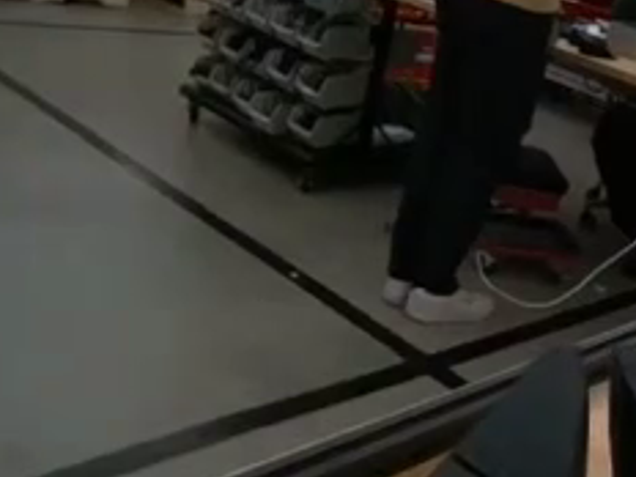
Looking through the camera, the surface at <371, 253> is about 305.5 centimetres away.
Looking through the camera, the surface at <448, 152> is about 244.8 centimetres away.
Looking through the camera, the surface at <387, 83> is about 366.8 centimetres away.
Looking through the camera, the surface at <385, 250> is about 309.7 centimetres away.
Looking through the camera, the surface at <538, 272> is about 308.6 centimetres away.
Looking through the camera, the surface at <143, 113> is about 408.2 centimetres away.
